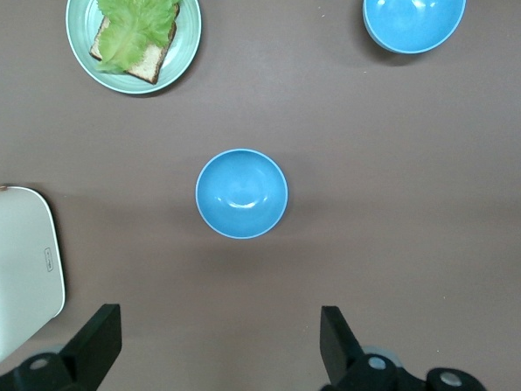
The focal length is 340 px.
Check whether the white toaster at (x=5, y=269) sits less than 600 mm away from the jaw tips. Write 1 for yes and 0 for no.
1
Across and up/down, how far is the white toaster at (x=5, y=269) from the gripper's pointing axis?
left by 306 mm; down by 75 mm
